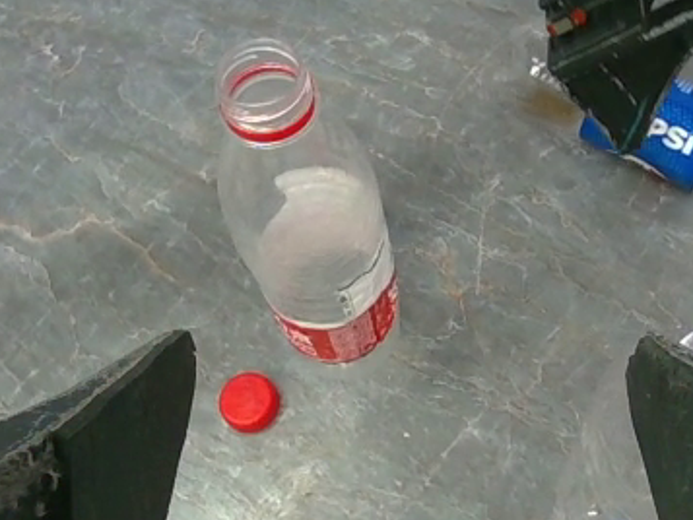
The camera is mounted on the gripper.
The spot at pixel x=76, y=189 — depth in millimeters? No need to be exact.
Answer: 514
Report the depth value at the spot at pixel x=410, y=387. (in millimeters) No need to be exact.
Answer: 421
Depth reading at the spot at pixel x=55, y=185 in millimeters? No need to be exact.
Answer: 518
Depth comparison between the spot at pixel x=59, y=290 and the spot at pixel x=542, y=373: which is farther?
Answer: spot at pixel x=59, y=290
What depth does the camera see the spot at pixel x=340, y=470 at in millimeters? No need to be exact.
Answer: 405
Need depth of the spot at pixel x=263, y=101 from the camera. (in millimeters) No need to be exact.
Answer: 249
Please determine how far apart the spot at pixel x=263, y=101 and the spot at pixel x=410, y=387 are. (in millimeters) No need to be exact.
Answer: 220
